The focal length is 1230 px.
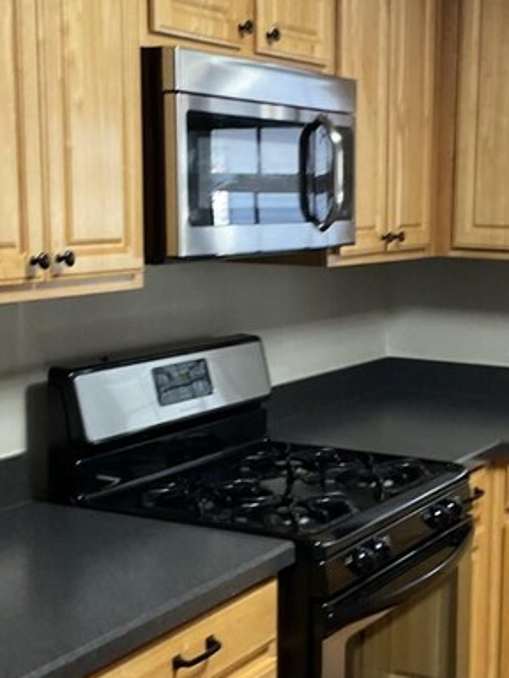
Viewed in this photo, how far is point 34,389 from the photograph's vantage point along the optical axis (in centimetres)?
253

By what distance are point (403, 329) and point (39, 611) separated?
225cm

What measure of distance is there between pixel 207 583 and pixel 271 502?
1.66 ft

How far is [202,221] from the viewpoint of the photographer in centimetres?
237

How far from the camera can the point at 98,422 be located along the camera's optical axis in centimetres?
254

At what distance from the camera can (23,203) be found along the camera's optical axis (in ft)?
6.66

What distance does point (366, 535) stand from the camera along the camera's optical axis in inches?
92.2

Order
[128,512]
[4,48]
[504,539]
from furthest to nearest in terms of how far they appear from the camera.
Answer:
[504,539], [128,512], [4,48]

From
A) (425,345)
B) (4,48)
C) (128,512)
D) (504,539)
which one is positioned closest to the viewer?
(4,48)

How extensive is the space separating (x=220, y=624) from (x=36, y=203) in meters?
0.76

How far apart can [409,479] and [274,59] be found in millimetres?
955

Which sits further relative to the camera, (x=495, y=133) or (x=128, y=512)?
(x=495, y=133)

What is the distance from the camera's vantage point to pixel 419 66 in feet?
10.8

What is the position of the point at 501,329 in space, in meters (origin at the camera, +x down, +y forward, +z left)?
(-0.03, 3.75, -0.76)

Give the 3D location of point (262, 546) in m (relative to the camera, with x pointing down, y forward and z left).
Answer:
(0.37, 2.20, -0.01)

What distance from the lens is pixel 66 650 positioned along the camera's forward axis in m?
1.73

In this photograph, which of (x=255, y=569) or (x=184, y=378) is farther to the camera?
(x=184, y=378)

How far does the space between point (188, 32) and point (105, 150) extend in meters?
0.33

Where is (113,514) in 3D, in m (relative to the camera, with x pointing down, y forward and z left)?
(0.35, 2.43, 0.27)

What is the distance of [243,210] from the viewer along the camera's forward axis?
2486mm

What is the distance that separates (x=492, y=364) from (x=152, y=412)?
1.44m

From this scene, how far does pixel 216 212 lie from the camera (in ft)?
7.90

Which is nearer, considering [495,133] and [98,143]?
[98,143]
